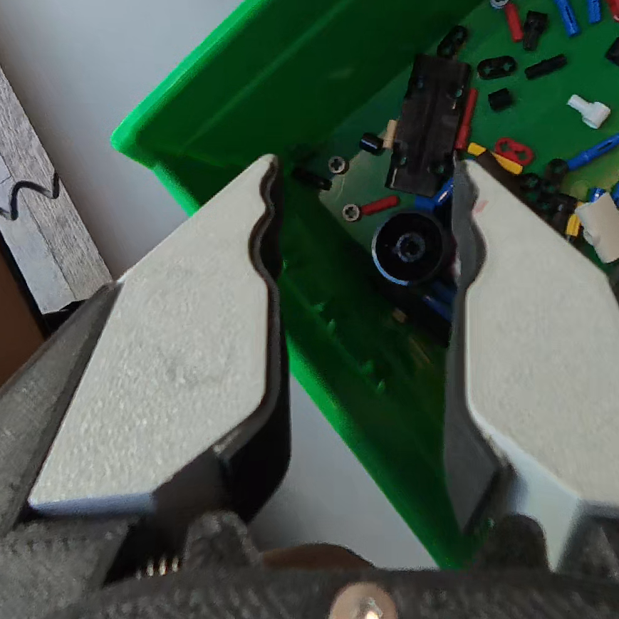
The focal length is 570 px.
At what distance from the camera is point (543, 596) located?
0.05 m

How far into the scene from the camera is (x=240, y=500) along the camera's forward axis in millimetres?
78

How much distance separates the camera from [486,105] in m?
0.22

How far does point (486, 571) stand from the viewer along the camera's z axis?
56mm

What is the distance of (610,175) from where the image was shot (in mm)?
212
